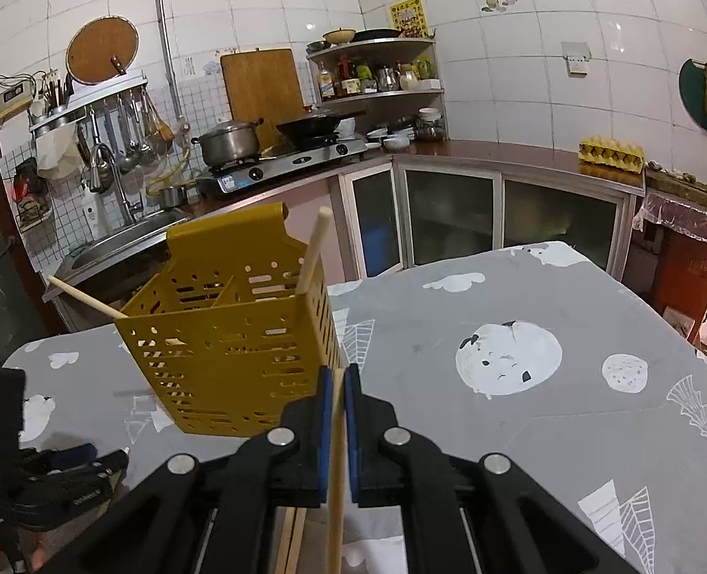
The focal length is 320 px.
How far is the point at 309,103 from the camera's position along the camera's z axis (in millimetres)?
1671

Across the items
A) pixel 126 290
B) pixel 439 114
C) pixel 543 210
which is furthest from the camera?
pixel 439 114

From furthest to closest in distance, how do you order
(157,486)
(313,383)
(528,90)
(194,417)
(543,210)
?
(528,90) > (543,210) > (194,417) > (313,383) > (157,486)

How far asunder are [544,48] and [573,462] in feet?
5.669

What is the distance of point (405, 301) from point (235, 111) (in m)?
1.521

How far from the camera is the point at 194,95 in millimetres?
1244

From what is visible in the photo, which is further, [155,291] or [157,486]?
[155,291]

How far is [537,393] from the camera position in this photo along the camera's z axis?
0.234 metres

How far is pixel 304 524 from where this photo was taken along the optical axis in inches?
6.79

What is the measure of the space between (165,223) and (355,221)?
800 mm

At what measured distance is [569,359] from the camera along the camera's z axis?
25.7cm

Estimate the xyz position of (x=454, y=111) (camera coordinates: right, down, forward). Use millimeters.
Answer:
(599, -1021, 1632)

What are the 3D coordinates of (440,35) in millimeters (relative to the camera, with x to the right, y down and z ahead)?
(524, -1437, 1397)

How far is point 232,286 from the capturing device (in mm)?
251

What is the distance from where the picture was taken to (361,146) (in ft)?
4.561

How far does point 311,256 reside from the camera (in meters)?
0.156

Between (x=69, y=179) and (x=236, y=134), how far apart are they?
834 mm

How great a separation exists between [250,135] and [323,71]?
2.749ft

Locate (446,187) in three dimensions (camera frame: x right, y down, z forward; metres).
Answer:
(0.406, -0.430, 1.316)

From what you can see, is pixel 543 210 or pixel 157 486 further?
pixel 543 210

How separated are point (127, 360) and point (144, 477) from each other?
191 millimetres

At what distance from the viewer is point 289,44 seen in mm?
1454

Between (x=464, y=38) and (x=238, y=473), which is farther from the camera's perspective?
(x=464, y=38)
